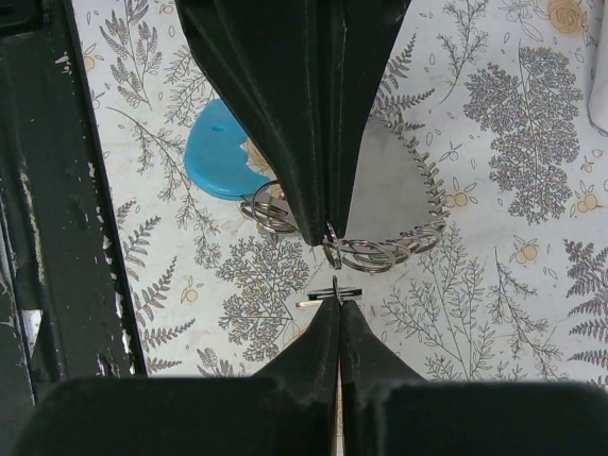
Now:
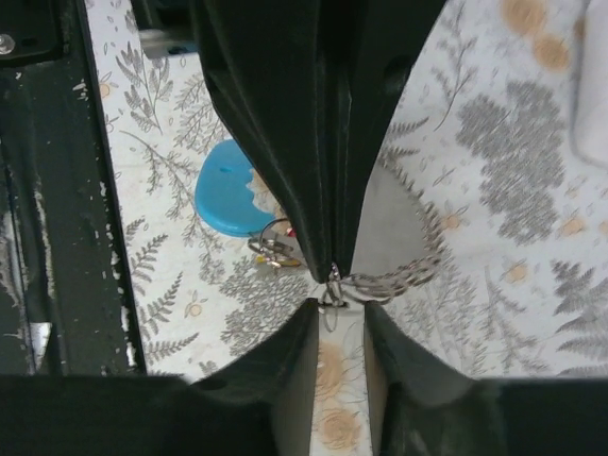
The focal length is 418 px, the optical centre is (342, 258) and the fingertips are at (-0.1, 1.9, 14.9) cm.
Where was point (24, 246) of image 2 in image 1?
[12, 230]
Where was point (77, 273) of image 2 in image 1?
[67, 258]
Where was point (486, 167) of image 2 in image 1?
[496, 141]
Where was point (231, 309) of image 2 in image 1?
[229, 294]
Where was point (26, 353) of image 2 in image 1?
[18, 341]
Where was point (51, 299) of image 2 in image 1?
[42, 285]
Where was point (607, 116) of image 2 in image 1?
out of view
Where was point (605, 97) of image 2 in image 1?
out of view
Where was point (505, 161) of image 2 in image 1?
[517, 133]
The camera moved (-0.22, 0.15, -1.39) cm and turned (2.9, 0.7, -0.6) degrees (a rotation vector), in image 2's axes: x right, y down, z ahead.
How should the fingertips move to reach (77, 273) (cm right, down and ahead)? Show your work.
In image 1: (67, 258)
Lens distortion: small
Corrected for the turn = (67, 258) rotated by (-2.9, -0.7, 0.6) degrees = (59, 276)
Disparity in x = 59 - 77 = -18 px
Pixels from centre = 59 - 342 = -283 px
Depth = (focal length × move right - pixels from centre × move ahead) / disparity = (418 × (-0.22) - (-283) × (-1.39)) / (-18) = (-91.96 - 393.37) / (-18) = -485.33 / (-18) = 27.0 cm
Right of the camera ≈ -17.4 cm
Down from the camera ≈ 1.0 cm
From the fingertips = (right, down, depth) - fingertips = (-17.4, 1.0, 27.0) - (-0.1, 1.9, 14.9) = (-17.3, -0.9, 12.1) cm
Would the fingertips close on that exact spot? no
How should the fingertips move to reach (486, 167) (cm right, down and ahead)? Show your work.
In image 1: (496, 141)
Lens distortion: small
Corrected for the turn = (496, 141) rotated by (-2.9, -0.7, 0.6) degrees = (489, 166)
Disparity in x = 489 - 486 = 3 px, too small to triangulate
Estimated depth ≈ 31.2 cm
Right of the camera = (x - centre x) × depth / focal length = (486 - 342) × 31.2 / 418 = 10.7 cm
Down from the camera = (y - centre y) × depth / focal length = (167 - 258) × 31.2 / 418 = -6.8 cm
From the fingertips = (right, down, depth) - fingertips = (10.7, -6.8, 31.2) - (-0.1, 1.9, 14.9) = (10.8, -8.7, 16.3) cm
Would the fingertips close on that exact spot? no
